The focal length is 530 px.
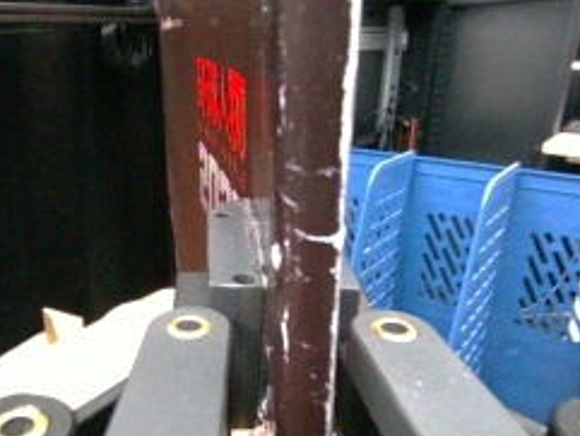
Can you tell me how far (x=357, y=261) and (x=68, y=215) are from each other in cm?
126.5

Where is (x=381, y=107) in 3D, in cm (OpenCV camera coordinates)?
(34.4, -42.7, 209.7)

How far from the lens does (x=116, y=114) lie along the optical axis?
1504 millimetres

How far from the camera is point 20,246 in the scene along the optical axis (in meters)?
1.364

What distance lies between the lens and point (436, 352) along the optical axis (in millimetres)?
72

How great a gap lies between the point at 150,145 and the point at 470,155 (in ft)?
3.527

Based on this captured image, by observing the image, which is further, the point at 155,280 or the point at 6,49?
the point at 155,280

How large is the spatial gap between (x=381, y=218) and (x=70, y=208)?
1250mm

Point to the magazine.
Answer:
(304, 181)

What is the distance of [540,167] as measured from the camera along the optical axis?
159.2 cm

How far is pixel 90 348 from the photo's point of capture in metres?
0.650

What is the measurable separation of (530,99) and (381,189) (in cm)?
138.9

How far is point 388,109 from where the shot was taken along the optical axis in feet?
6.891

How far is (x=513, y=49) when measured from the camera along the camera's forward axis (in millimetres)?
1697

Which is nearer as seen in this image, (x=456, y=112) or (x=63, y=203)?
(x=63, y=203)

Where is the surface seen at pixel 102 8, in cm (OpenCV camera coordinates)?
(-49.5, -55.4, 133.4)

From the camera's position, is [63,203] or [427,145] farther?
[427,145]

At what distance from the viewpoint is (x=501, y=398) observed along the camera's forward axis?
0.491 m
